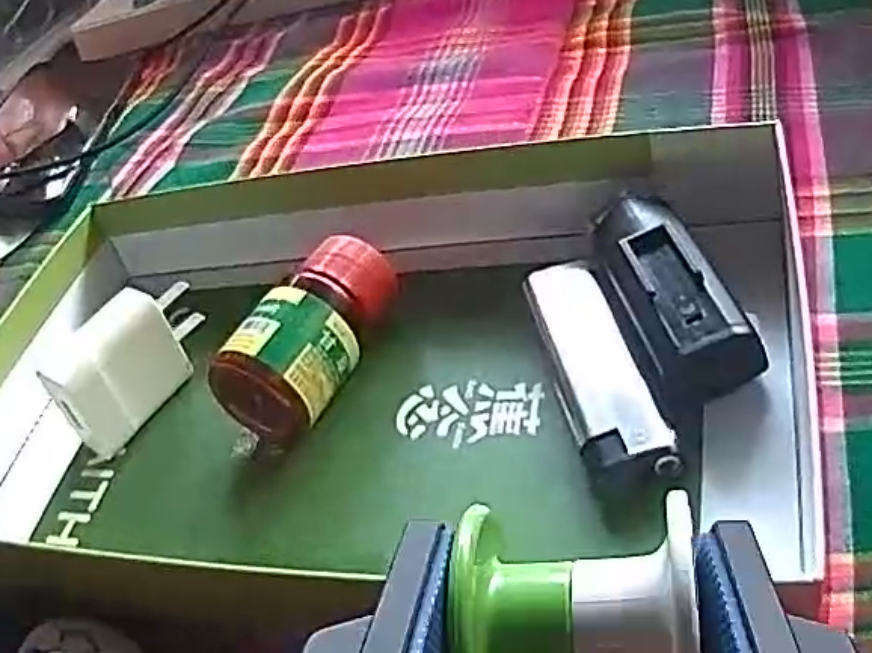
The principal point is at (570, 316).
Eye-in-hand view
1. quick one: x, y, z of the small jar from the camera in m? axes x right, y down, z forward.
(-0.070, 0.008, 0.229)
